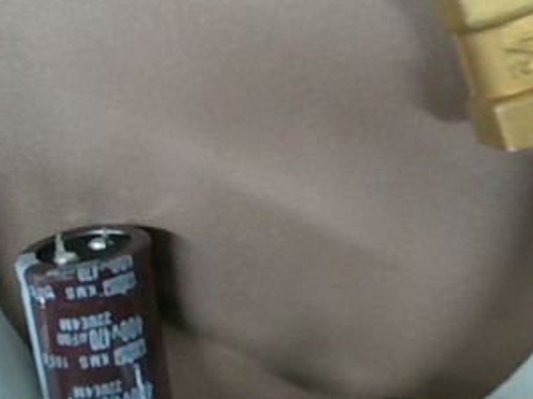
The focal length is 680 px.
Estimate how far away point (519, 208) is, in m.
0.150
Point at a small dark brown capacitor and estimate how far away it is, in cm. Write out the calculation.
Location: (87, 280)
Opposite edges: (34, 351), (161, 334)
Size in pixels = √((161 − 34)² + (351 − 334)²) = 128 px
Real size ≈ 2.8 cm
Depth = focal length × real size ÷ size in pixels = 680 × 2.8 ÷ 128 = 14.9 cm
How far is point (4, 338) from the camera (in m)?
0.175
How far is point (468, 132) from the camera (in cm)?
14.7
